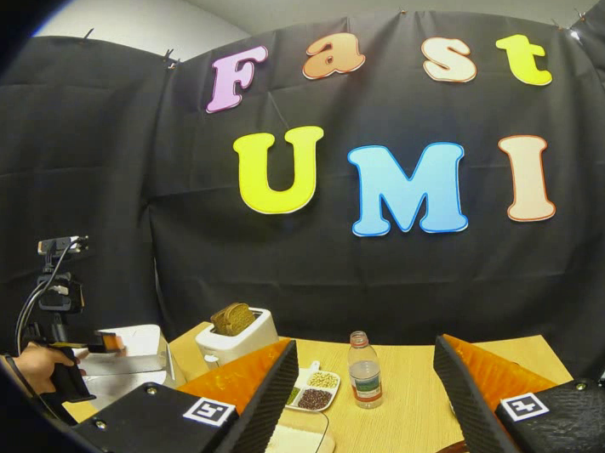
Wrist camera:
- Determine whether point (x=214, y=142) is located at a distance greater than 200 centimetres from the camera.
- No
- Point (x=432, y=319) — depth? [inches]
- Point (x=432, y=319) sits about 27.7 inches away.
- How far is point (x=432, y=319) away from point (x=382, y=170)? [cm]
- Close to 53.3 centimetres.
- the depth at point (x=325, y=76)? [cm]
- It's roughly 82.3 centimetres from the lens.
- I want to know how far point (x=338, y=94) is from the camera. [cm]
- 80.8 centimetres from the camera.
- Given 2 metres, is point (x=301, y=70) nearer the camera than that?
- Yes
